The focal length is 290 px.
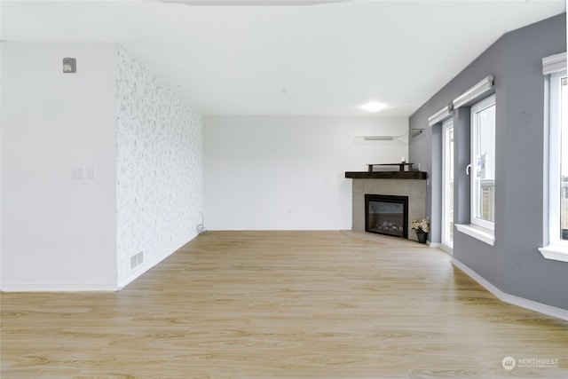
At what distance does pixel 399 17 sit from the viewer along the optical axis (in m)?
2.25

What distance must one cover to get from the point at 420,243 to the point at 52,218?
4792mm

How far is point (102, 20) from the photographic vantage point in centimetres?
230

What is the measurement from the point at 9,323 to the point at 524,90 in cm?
430

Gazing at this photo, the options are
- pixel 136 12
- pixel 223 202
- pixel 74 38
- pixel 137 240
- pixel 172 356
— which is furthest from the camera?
pixel 223 202

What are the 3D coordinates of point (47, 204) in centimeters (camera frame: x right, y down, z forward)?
(-217, 14, 270)

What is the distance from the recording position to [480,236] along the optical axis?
2898 mm

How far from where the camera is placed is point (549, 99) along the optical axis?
2.30m

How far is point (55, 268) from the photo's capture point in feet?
8.93

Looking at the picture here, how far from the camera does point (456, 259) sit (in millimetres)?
3547

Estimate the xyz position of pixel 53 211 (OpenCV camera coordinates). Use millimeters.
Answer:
(-2112, 203, 2705)

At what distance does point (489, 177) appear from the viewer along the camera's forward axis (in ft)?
10.2

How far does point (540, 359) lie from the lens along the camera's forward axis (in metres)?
1.70

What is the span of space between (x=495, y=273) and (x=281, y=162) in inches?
157

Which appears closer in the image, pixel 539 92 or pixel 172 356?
pixel 172 356

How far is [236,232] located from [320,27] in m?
4.09

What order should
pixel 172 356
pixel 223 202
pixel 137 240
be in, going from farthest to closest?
pixel 223 202 → pixel 137 240 → pixel 172 356

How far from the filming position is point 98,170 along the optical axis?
8.87 feet

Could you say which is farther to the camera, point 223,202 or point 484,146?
point 223,202

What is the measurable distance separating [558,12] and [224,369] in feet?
10.9

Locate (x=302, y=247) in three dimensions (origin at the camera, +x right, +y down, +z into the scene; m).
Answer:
(0.28, 0.89, 4.53)

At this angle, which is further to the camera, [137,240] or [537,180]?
[137,240]

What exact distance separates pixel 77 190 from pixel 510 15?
12.7ft
